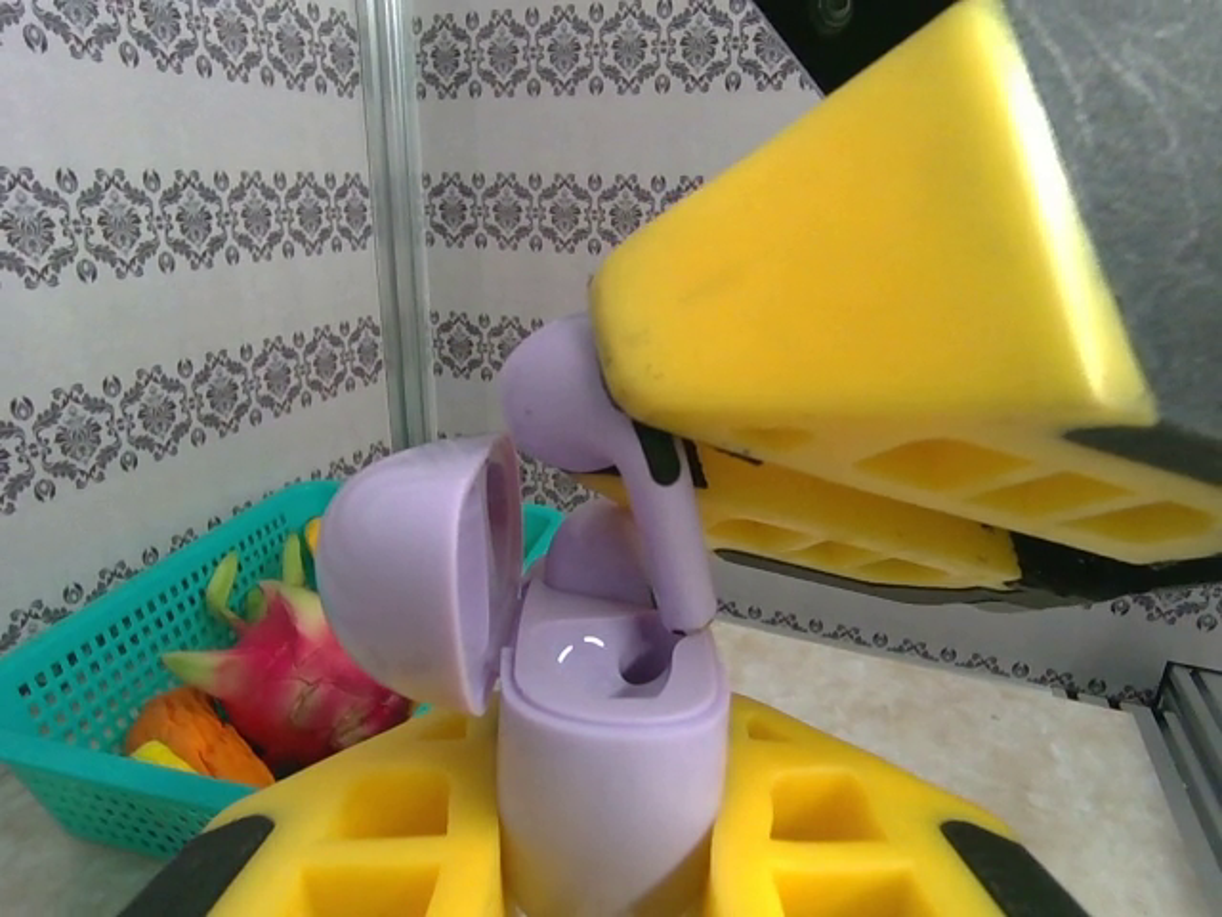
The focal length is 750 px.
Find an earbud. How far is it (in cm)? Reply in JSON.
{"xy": [562, 419], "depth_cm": 6.9}
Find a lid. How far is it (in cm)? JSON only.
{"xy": [417, 564], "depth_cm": 6.4}
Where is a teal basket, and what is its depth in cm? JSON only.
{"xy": [79, 682], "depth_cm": 46.3}
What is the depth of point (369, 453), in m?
0.79
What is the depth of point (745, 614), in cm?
75.4
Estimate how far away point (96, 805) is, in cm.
39.8
